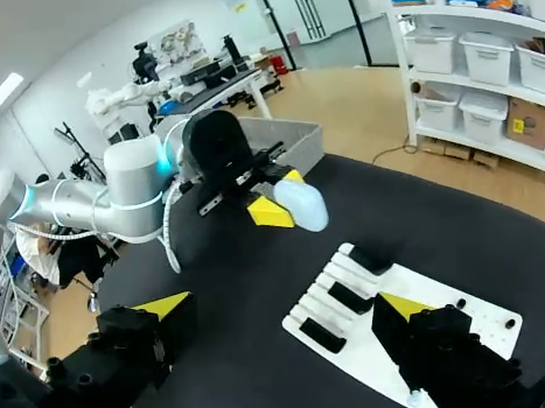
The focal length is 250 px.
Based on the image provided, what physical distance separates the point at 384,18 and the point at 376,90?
1.25m

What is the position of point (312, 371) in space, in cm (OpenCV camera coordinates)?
(4.5, 20.9, 25.4)

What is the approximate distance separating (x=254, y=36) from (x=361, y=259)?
4902mm

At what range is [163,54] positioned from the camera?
330.0cm

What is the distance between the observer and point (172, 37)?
10.663 feet

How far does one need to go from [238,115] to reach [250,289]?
328.4cm

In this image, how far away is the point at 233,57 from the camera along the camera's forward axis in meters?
3.12

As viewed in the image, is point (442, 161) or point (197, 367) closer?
point (197, 367)

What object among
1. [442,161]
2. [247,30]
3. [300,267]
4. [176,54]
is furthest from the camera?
[247,30]

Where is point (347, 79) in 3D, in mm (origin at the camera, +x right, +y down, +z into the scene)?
(953, -1653, 2860)

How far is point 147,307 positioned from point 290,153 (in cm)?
41.7

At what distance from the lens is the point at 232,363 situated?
29.8 centimetres

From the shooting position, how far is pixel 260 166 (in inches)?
11.55

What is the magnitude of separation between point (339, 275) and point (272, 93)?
360.0 centimetres

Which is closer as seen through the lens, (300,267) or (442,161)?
(300,267)

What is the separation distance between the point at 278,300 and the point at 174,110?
1921 millimetres

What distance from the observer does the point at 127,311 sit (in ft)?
0.24

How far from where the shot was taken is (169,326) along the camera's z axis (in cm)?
8.0

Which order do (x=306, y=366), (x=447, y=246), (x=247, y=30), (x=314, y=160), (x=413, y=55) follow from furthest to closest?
(x=247, y=30)
(x=413, y=55)
(x=314, y=160)
(x=447, y=246)
(x=306, y=366)

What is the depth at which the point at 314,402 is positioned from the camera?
0.22 m

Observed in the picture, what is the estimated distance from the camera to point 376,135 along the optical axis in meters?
1.81

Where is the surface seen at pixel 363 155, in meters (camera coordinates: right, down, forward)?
(0.662, -0.360, 1.705)

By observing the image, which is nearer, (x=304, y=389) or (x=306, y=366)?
(x=304, y=389)
